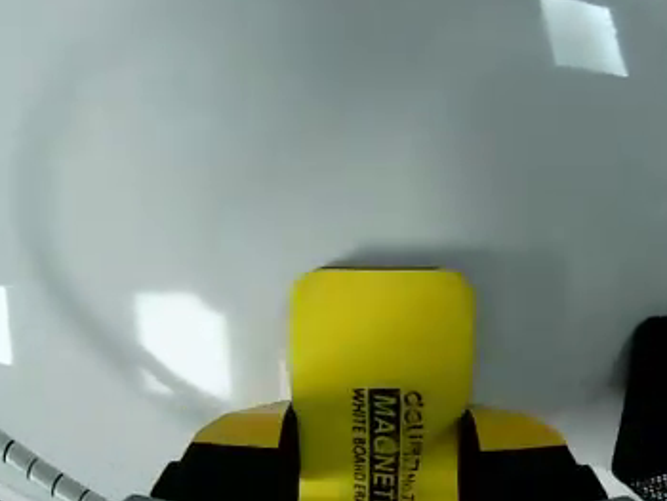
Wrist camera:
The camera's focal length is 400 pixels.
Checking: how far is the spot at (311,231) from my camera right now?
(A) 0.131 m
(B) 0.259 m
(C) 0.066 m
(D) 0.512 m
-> (A)
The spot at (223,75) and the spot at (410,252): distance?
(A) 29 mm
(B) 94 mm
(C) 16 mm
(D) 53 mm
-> (B)
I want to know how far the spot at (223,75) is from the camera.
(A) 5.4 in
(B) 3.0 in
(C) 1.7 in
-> (A)
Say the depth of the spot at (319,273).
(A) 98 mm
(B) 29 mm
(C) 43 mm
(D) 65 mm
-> (A)
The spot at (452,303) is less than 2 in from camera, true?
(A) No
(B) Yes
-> (A)
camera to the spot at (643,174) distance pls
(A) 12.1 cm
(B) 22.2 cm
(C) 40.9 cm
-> (A)
